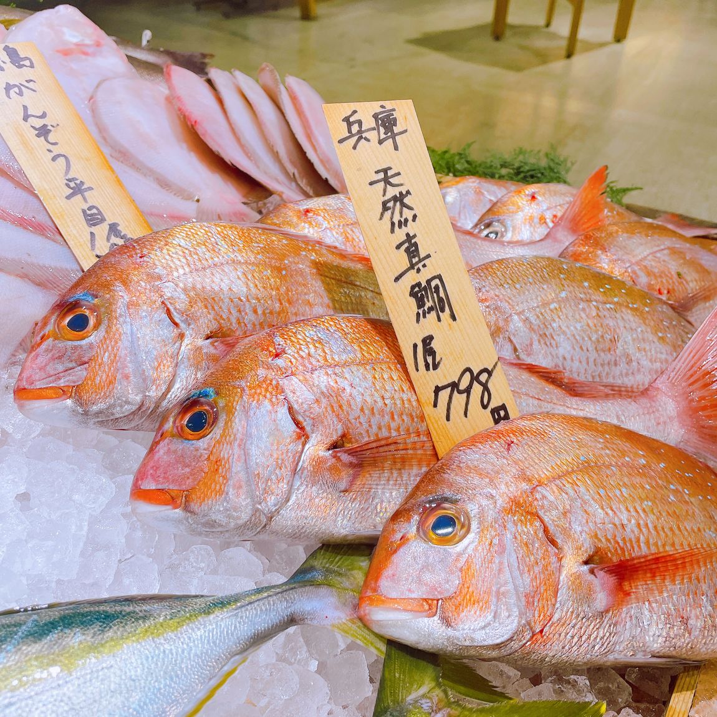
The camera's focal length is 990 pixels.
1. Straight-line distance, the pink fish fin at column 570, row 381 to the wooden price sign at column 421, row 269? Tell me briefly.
~5.3 in
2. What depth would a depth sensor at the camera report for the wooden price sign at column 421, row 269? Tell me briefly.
Looks like 27.7 in.
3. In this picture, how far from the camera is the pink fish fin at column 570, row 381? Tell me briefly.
Around 27.9 in.
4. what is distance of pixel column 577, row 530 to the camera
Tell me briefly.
Around 23.0 in.
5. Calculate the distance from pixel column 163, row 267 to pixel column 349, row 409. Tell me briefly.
6.8 in or so.
